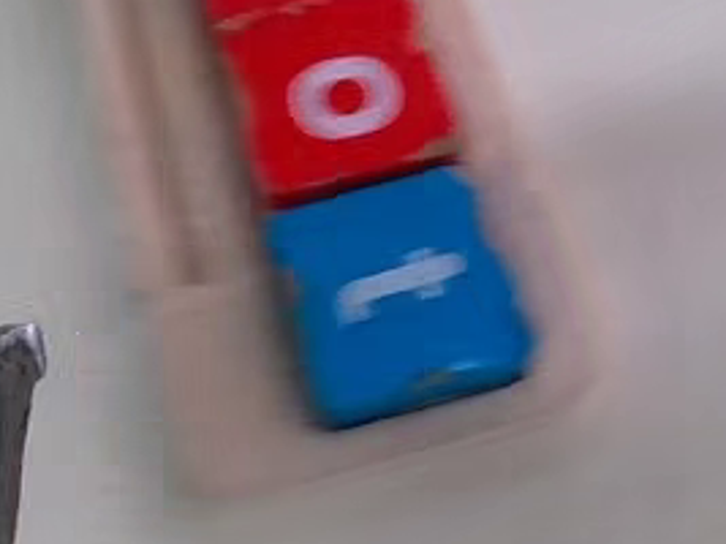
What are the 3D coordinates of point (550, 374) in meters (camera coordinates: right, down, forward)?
(0.027, 0.015, 0.157)

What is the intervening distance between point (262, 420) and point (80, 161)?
0.05 metres

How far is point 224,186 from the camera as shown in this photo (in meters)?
0.17

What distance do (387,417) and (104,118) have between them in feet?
0.22

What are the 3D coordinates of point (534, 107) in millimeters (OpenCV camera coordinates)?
(28, -27, 176)

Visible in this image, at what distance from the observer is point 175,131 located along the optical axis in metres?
0.17

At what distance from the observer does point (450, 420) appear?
154mm

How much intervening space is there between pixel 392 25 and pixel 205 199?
0.04 meters

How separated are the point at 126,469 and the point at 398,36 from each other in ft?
0.26

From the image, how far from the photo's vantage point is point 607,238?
16.6 cm

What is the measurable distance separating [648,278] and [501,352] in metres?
0.03

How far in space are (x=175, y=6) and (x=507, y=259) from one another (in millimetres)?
71

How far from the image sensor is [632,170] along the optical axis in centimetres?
17.0

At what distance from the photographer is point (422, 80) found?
16.7cm

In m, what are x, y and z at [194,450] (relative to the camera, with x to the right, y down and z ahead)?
(-0.024, 0.026, 0.154)

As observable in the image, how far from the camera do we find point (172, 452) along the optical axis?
0.15 metres

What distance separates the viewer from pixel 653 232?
16.6 centimetres

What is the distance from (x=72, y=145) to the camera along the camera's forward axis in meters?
0.17
